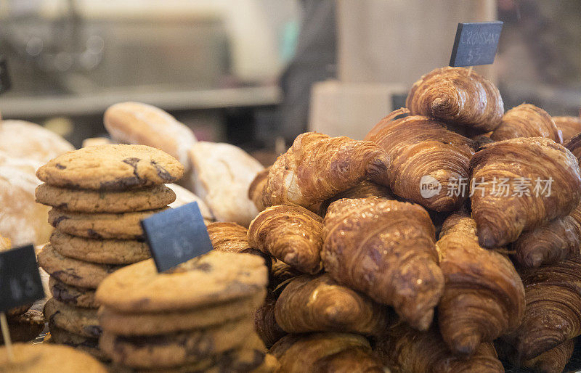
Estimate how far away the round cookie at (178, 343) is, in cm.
40.8
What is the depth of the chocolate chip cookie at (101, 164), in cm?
48.7
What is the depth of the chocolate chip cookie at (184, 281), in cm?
41.4
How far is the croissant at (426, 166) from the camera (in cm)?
54.2
